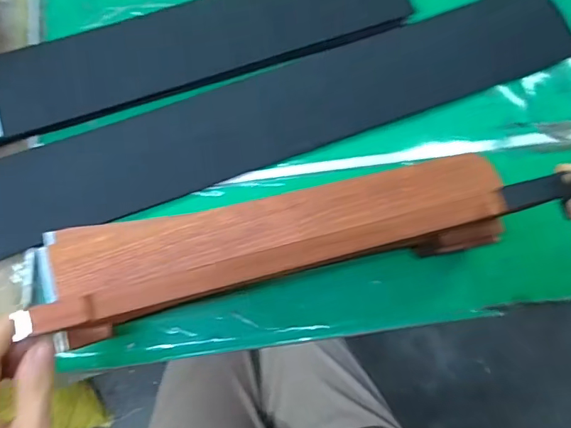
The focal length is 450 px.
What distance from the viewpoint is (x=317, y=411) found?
0.51 metres

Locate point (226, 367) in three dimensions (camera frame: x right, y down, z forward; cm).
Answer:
(-7.7, 19.1, 55.9)

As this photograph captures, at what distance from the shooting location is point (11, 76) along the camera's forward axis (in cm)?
42.4

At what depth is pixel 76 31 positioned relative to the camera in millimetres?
462

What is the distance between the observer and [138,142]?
1.402 ft

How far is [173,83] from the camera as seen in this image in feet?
1.45

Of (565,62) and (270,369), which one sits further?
(270,369)

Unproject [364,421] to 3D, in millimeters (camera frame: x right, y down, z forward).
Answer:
(80, 223, 504)

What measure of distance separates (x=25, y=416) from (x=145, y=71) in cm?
33.9

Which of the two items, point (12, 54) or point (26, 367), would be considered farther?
point (12, 54)

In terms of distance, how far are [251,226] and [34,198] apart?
21.6 cm

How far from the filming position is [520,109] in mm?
479

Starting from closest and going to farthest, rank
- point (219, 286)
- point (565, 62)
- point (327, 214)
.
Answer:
point (219, 286) → point (327, 214) → point (565, 62)

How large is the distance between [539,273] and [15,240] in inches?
18.66

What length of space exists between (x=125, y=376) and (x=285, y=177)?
31.24 inches

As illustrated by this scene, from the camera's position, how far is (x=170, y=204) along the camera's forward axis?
41.2 cm

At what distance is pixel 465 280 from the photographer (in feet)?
1.46

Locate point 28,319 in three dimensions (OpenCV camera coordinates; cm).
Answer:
(-14.1, 5.8, 22.8)

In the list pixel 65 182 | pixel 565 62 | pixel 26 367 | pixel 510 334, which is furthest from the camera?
pixel 510 334

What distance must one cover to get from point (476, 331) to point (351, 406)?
665 millimetres

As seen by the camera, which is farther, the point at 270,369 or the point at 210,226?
the point at 270,369

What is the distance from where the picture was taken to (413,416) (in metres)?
1.08
